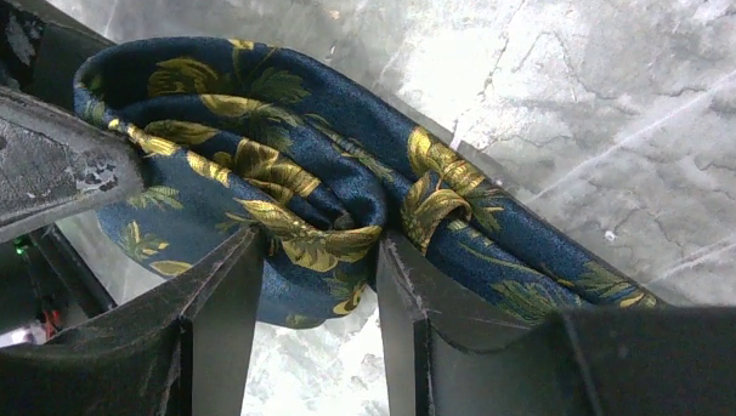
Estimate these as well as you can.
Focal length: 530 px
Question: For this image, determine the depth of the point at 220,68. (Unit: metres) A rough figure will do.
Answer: 0.15 metres from the camera.

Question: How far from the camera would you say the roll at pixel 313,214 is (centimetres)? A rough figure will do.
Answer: Somewhere near 14 centimetres.

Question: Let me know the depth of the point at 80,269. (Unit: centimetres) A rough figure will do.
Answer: The point at 80,269 sits about 33 centimetres away.

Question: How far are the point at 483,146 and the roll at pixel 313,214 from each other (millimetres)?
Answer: I get 47 millimetres.

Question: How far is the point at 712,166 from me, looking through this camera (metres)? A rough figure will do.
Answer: It's roughly 0.11 metres from the lens.

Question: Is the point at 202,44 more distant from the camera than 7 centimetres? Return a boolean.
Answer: true

